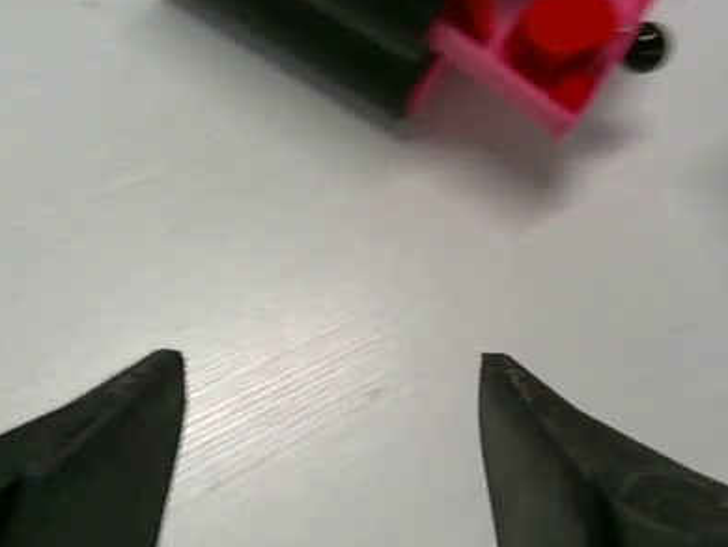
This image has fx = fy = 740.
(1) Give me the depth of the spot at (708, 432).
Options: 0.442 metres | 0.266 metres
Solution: 0.442 metres
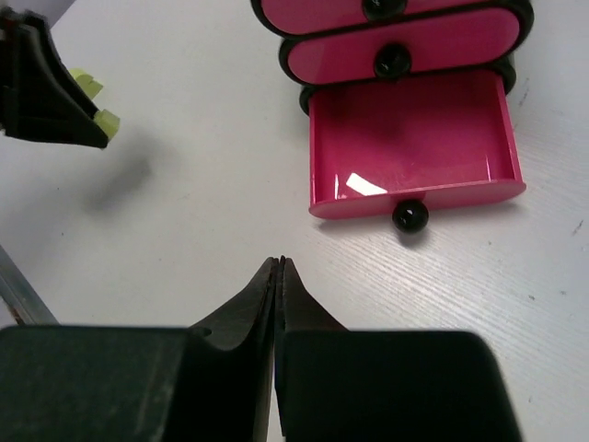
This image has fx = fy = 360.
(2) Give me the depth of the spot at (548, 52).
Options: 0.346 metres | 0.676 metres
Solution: 0.346 metres
